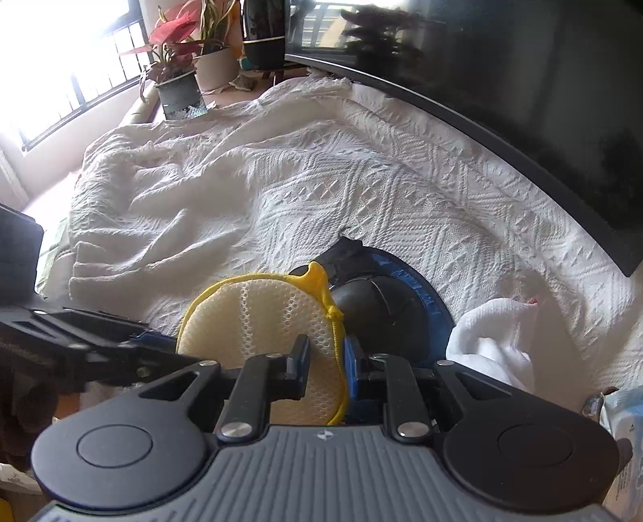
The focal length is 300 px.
Estimate, in the real 3D scene, the distance from the point at (256, 408) to the dark screen at (523, 100).
about 26.3 cm
How far does the crumpled white cloth at (494, 341) lie from the point of view of this shot?
about 14.3 cm
Straight-line distance, the crumpled white cloth at (494, 341) to the white woven bedspread at (281, 201)?
about 19.5 cm
Does the camera see the point at (139, 180) from a shorter distance than the dark screen at (523, 100)? Answer yes or no.
no
Determine whether the point at (277, 78) or the point at (489, 97) is closer to the camera.
the point at (489, 97)
Tell me the distance from the viewpoint to the point at (499, 282).
about 15.9 cm
Length of the straight line joining the point at (499, 282) and the point at (205, 341)?
about 16.5 cm
